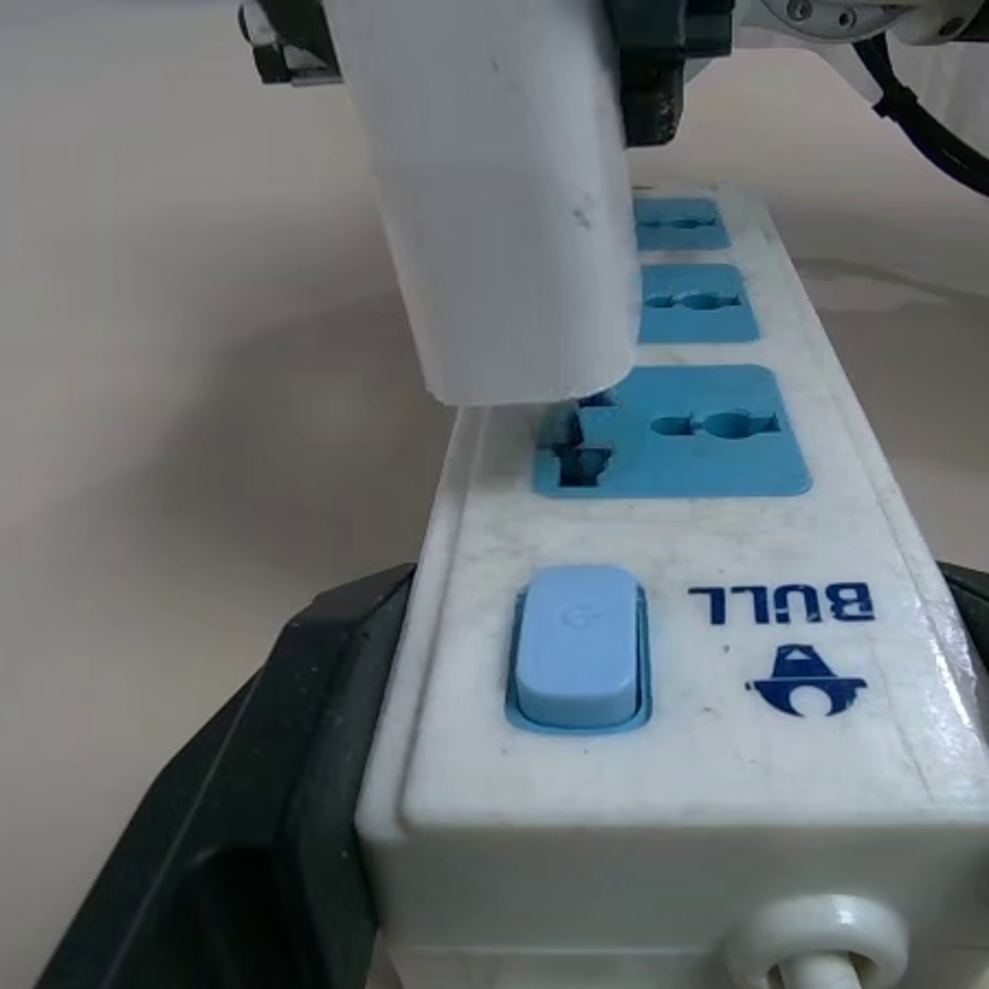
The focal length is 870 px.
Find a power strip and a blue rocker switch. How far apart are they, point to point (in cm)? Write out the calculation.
Power strip: at (820, 790), depth: about 6.9 cm
Blue rocker switch: at (581, 642), depth: about 7.8 cm
Difference in the image plane: about 2.2 cm
Depth difference = 7.8 - 6.9 = 0.9 cm
Straight-line distance = sqrt(difference in the image plane^2 + depth difference^2) = sqrt(2.2^2 + 0.9^2) = 2.4 cm
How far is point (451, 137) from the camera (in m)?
0.073
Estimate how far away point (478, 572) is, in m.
0.090
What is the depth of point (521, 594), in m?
0.087
